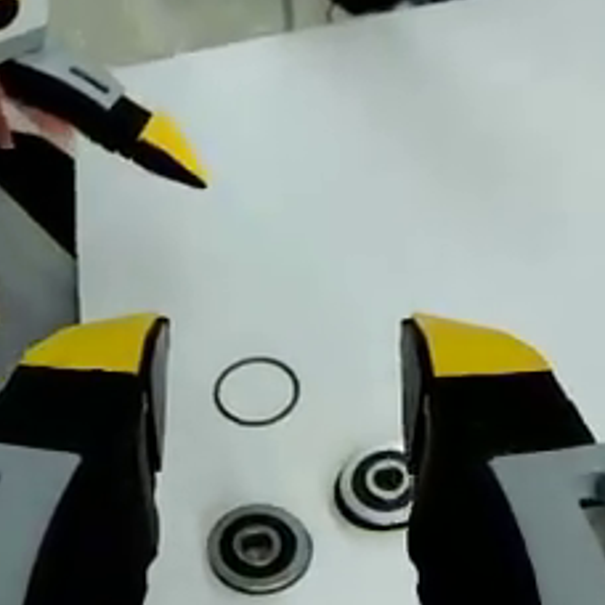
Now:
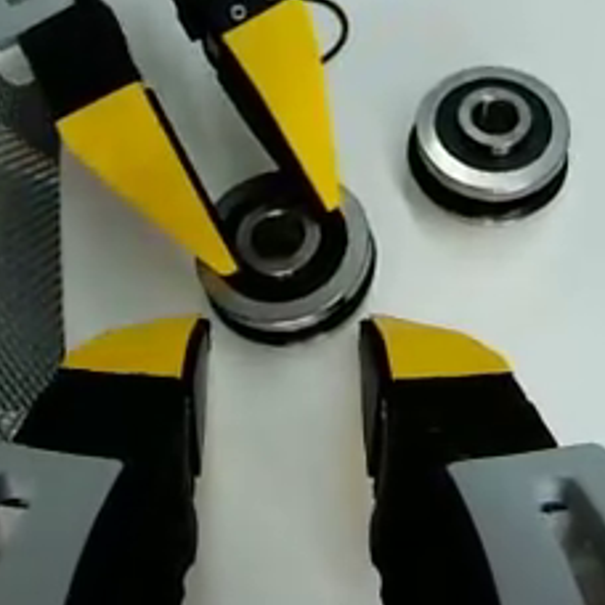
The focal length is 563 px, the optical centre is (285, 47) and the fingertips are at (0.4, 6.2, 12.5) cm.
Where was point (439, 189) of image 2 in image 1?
[353, 517]
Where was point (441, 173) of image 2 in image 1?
[358, 512]
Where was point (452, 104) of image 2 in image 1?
[365, 468]
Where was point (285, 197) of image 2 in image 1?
[259, 522]
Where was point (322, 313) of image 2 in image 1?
[285, 582]
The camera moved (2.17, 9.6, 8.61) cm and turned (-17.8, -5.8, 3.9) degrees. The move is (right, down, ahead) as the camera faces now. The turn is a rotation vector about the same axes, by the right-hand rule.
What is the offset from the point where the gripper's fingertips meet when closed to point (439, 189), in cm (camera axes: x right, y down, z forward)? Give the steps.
Match in image 1: (353, 517)
Lens distortion: too large to triangulate
Depth by eye ≈ 13.5 cm
Right of the camera ≈ 3.9 cm
Down from the camera ≈ 3.6 cm
From the fingertips = (right, down, depth) − fingertips = (3.9, 3.6, 13.5) − (0.4, 6.2, 12.5) = (3.5, -2.6, 1.0) cm
Would closing now pinch that exact spot? no
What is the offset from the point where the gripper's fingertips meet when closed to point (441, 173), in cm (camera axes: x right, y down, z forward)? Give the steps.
Match in image 1: (358, 512)
Lens distortion: too large to triangulate
Depth by eye ≈ 13.2 cm
Right of the camera ≈ 3.8 cm
Down from the camera ≈ 3.1 cm
From the fingertips = (right, down, depth) − fingertips = (3.8, 3.1, 13.2) − (0.4, 6.2, 12.5) = (3.4, -3.1, 0.7) cm
Would closing now pinch that exact spot? no
